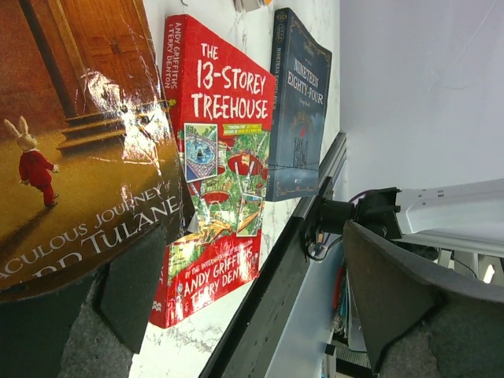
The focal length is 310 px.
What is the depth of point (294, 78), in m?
0.360
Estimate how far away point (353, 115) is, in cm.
77.8
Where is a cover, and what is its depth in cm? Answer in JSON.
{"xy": [219, 92], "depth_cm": 22.2}
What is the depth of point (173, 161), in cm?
16.1
